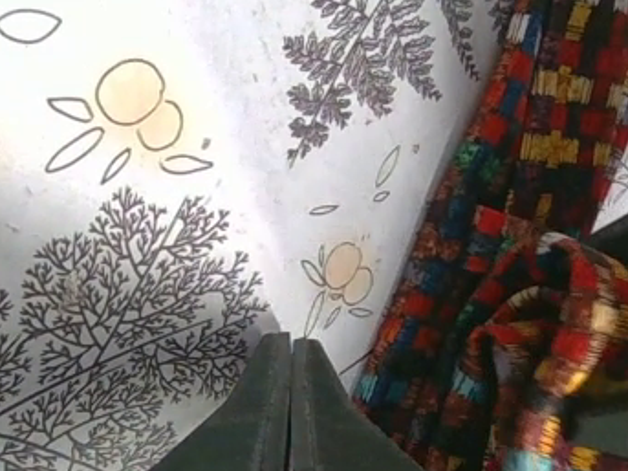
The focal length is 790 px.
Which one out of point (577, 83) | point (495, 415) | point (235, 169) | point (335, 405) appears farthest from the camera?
point (577, 83)

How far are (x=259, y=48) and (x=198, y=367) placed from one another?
5.7 cm

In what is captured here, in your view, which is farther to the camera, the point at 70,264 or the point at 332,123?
the point at 332,123

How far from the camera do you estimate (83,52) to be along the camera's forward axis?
0.361ft

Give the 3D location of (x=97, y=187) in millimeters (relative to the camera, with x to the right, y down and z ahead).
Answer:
(-32, -7, 117)

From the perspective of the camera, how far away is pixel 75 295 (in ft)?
0.394

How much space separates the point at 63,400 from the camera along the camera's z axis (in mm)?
124

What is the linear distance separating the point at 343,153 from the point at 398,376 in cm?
5.2

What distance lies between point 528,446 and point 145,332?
0.078 m

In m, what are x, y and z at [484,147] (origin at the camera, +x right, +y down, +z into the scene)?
(0.036, -0.019, 0.169)

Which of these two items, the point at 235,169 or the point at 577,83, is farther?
the point at 577,83

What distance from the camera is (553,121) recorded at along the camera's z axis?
179mm

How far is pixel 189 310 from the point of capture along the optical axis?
0.445ft

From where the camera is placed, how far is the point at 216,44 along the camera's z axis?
125mm

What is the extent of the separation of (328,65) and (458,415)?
0.077 meters

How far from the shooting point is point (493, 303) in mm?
169

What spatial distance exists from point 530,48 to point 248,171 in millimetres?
71

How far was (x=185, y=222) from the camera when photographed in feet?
0.427

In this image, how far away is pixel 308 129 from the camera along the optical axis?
0.142 meters

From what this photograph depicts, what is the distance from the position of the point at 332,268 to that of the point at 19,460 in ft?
0.221

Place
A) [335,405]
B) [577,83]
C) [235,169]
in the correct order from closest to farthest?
[335,405]
[235,169]
[577,83]

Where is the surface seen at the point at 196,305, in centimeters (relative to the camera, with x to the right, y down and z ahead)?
(-2.0, 1.2, 13.7)

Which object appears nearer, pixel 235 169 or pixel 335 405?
pixel 335 405
